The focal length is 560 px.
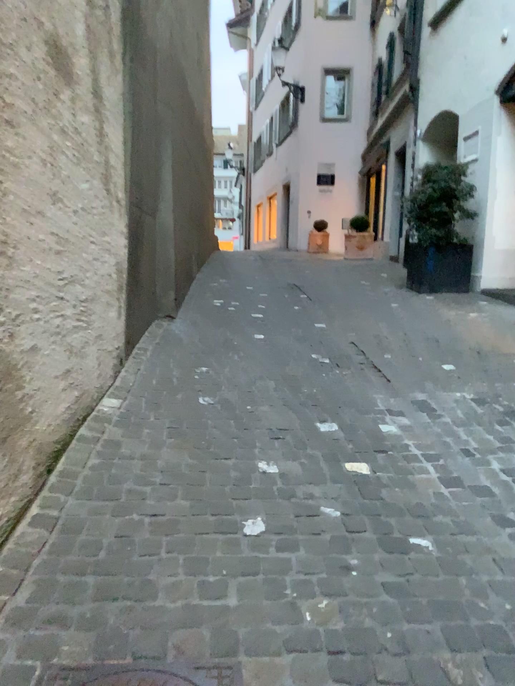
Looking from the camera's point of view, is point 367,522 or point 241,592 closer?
point 241,592

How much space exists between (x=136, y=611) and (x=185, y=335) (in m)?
3.08

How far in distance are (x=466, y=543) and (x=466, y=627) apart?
16.5 inches

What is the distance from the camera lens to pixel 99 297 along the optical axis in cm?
303

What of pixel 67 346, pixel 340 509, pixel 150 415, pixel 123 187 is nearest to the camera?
pixel 340 509

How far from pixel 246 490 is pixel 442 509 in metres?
0.78

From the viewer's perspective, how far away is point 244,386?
11.3 feet

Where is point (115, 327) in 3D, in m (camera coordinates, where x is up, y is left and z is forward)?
(0.05, 0.86, 3.42)

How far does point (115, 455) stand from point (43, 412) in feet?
1.50

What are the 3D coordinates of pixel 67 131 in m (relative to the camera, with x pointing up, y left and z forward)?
(0.92, 0.85, 2.52)

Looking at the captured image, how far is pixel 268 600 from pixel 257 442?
1.06 m

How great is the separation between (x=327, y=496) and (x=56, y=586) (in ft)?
3.53

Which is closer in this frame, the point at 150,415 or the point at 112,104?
the point at 150,415

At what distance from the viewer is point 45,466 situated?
2.21m

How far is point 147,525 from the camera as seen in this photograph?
79.5 inches

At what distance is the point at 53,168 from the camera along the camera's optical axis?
232 centimetres

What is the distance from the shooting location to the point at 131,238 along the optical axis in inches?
158

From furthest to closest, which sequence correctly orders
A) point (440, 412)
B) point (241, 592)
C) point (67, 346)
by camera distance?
point (440, 412), point (67, 346), point (241, 592)

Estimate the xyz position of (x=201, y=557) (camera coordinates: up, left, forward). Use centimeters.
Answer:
(-74, 18, 186)

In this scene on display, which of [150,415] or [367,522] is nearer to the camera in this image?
[367,522]

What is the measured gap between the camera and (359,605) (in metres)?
1.68

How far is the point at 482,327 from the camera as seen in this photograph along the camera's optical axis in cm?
499

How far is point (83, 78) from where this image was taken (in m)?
2.79
